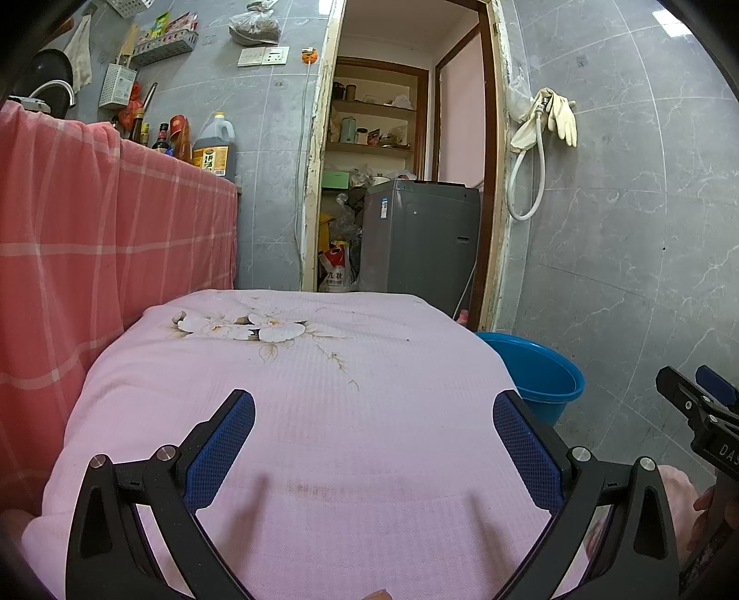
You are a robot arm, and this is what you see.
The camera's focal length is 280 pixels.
(1) Camera distance of the point at column 459, row 547 (cm)?
Solution: 9.2 centimeters
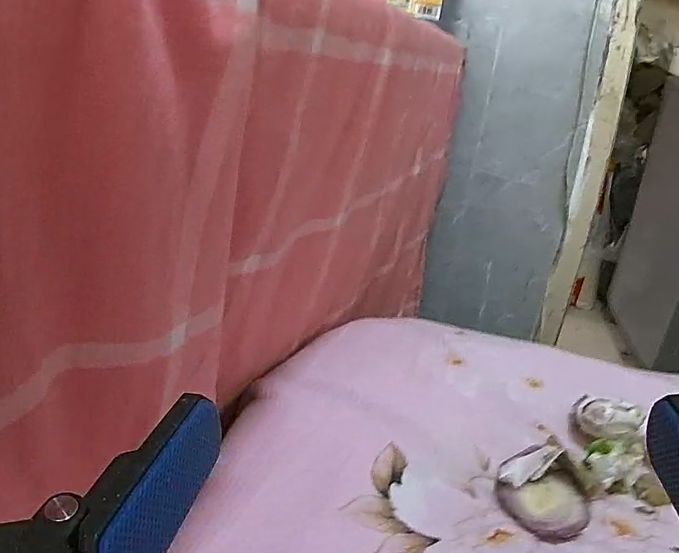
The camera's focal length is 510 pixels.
(2) Camera distance of the point at column 236, row 472 (cm)?
Solution: 24.4 centimeters
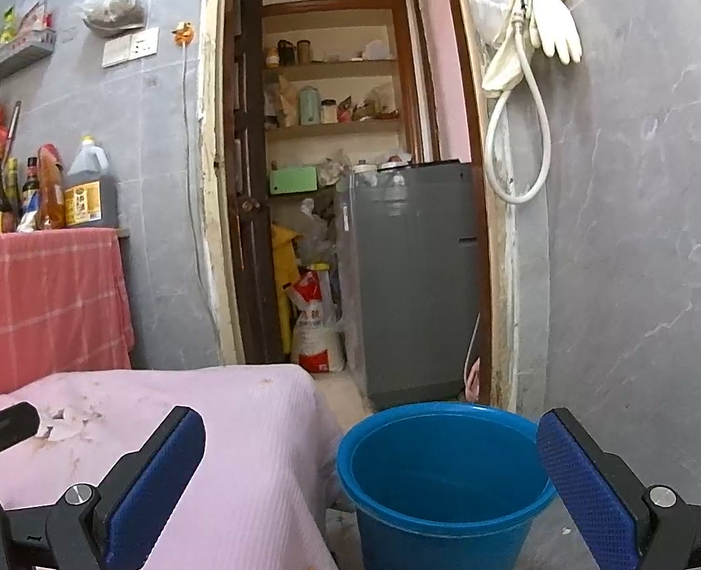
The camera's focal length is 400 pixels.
(3) Camera distance of the point at column 80, row 194 (cm)?
Solution: 78.0 centimeters
